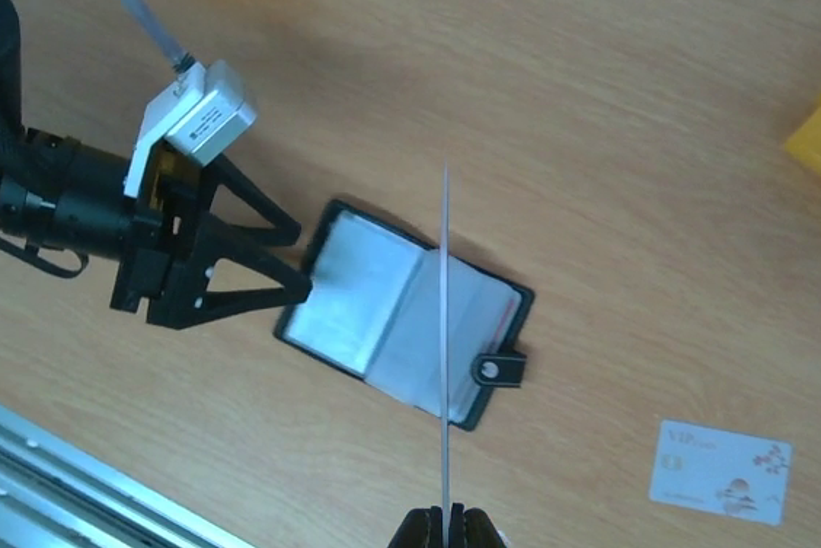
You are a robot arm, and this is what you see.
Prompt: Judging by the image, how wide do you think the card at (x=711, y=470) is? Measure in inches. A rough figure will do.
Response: 2in, roughly.

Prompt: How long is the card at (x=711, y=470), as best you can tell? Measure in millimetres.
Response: My estimate is 85mm.

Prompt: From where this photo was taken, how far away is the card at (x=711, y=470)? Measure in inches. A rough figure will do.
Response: Estimated at 15in.

